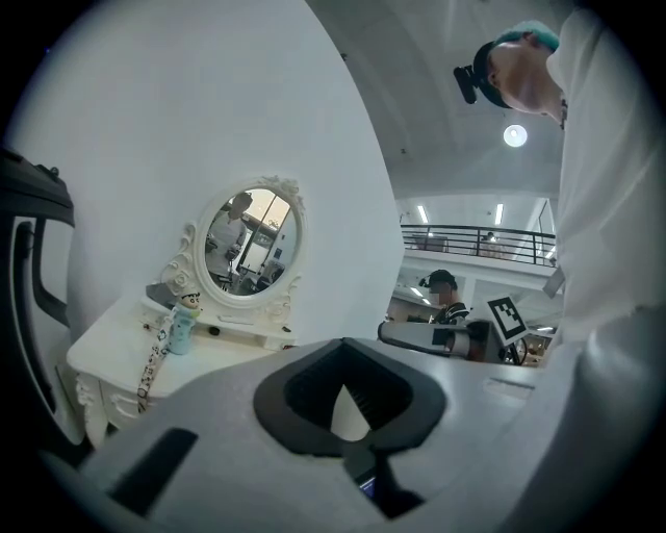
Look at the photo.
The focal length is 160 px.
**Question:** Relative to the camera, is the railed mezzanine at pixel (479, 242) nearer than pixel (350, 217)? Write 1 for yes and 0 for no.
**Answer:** 0

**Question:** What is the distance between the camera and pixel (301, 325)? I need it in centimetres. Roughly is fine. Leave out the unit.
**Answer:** 94

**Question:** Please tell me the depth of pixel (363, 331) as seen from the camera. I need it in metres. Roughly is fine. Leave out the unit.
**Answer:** 1.54

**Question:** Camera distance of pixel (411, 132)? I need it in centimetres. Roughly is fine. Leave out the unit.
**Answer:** 344

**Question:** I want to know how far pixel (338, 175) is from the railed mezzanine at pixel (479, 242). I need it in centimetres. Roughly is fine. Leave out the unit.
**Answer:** 404

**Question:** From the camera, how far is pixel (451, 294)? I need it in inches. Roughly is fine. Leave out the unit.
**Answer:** 50

